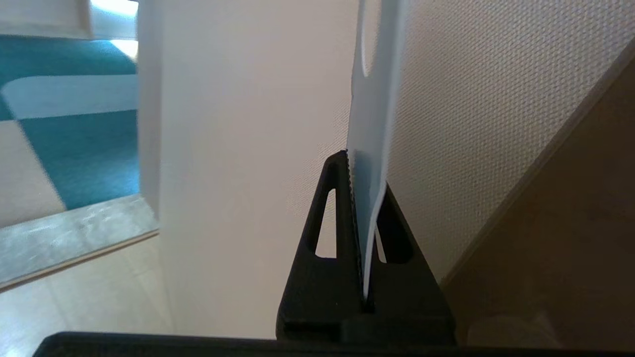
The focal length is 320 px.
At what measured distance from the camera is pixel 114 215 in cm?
118.9

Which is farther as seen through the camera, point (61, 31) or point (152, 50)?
point (61, 31)

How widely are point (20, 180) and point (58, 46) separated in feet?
4.78

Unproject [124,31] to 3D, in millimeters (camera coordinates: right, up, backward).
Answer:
(-1567, 1210, -2580)

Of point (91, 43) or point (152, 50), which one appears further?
point (91, 43)

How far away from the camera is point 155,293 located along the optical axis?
1.01 m

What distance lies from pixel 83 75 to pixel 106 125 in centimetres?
60.8

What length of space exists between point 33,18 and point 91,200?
186.5cm

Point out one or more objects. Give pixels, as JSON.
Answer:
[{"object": "sign", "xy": [372, 123]}]

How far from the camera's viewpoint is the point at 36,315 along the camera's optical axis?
87.7 centimetres

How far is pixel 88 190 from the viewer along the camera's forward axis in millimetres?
1266

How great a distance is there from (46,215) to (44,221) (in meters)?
0.04

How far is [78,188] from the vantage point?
125.6 cm

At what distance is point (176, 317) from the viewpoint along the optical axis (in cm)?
95.0

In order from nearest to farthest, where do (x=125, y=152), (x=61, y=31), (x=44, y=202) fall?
(x=44, y=202), (x=125, y=152), (x=61, y=31)

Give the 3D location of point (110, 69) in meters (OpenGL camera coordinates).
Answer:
(-1.380, 0.743, -2.122)

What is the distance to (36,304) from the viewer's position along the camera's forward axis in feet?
2.94

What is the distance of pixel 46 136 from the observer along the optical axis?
1443 millimetres
